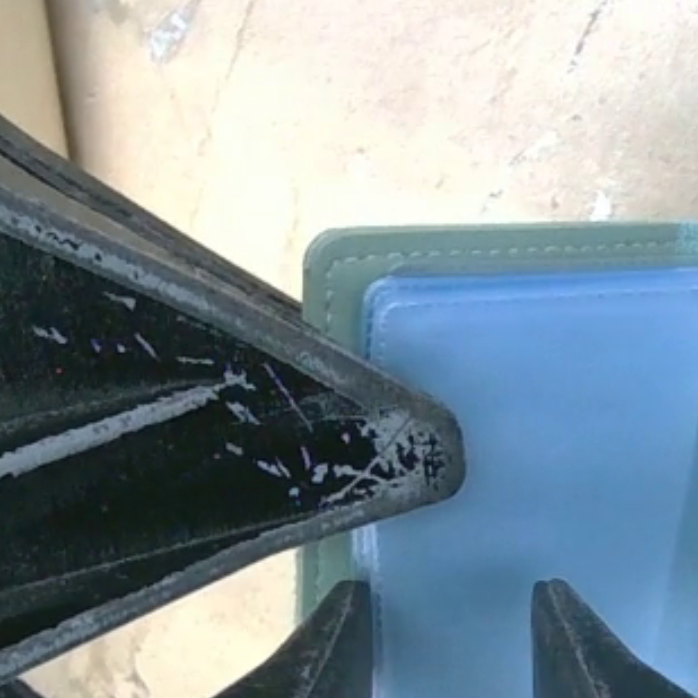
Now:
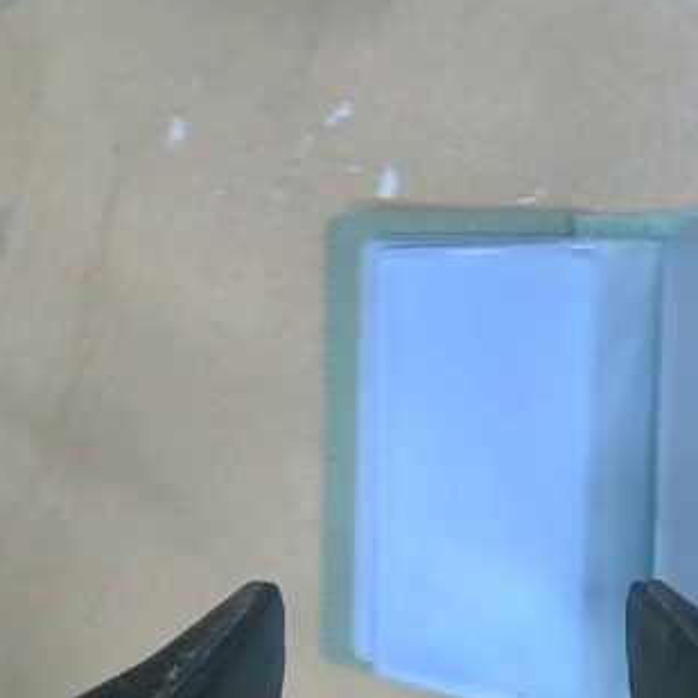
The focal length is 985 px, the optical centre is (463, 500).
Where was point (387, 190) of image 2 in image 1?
[599, 217]
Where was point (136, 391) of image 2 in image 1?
hidden
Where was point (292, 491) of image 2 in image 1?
hidden
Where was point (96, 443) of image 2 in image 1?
hidden
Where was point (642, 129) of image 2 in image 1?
out of view
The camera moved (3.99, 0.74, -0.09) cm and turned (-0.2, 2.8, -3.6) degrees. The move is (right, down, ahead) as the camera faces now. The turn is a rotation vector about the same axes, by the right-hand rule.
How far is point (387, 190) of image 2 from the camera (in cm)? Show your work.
Match in image 1: (599, 217)
Lens distortion: small
Without the rotation = (599, 217) rotated by (0.2, -2.8, 3.6) degrees = (568, 223)
Shift in x = 568 - 387 = 181 px
Pixels from centre = 568 - 463 = 105 px
Depth = (focal length * move right - pixels from centre * move ahead) / shift = (985 * 3.99 - 105 * (-0.09)) / 181 = (3930.15 - (-9.45)) / 181 = 3939.6 / 181 = 21.8 cm
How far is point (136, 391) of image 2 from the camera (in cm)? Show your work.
Match in image 1: hidden, so can't triangulate
Depth ≈ 27.1 cm
